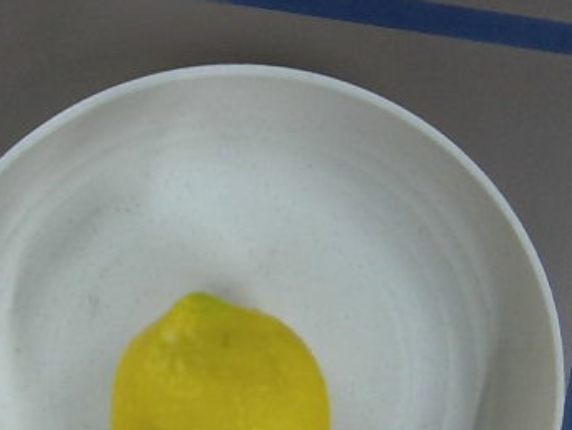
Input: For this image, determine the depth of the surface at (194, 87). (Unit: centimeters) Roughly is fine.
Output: 22cm
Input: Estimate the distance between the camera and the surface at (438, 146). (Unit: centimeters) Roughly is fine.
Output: 23cm
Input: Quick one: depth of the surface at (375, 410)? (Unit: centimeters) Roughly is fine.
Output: 26cm
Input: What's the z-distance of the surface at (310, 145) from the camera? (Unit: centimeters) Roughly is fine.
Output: 24cm
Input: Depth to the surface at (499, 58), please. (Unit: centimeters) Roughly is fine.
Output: 25cm
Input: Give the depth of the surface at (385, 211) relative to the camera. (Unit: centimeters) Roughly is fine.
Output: 25cm
